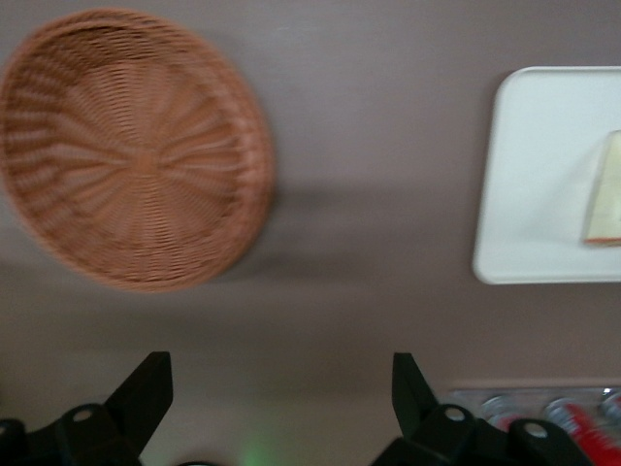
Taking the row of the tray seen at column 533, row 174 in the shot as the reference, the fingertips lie below it.
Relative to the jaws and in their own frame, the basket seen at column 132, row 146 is 7.6 inches to the left, 4.4 inches up and 11.4 inches forward.
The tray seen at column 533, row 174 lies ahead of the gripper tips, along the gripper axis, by 12.3 inches.
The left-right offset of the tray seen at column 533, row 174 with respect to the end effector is 11.2 inches to the right.
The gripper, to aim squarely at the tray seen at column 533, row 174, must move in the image up.
